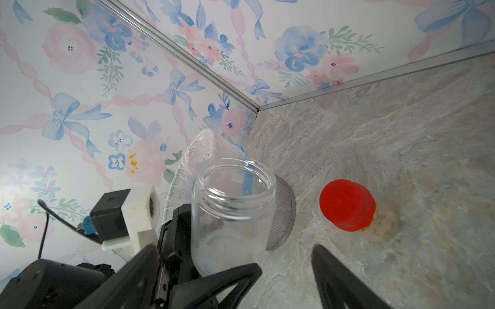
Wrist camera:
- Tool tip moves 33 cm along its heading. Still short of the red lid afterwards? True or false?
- False
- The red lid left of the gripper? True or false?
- False
